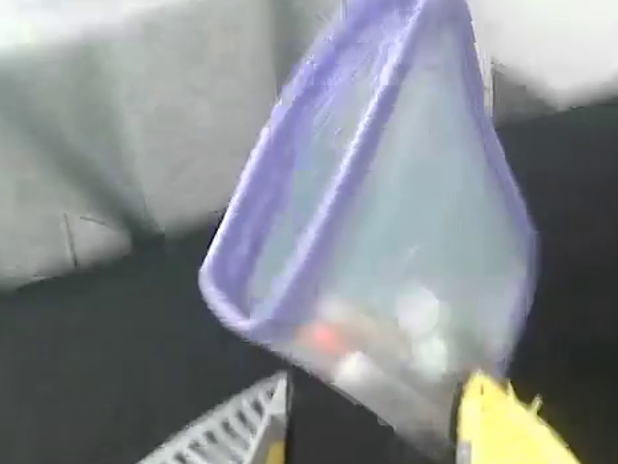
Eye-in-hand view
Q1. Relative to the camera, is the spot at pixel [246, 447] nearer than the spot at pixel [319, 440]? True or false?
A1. true

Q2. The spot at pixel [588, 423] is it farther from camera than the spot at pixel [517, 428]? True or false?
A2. true

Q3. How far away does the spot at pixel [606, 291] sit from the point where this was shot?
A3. It's roughly 367 mm from the lens.

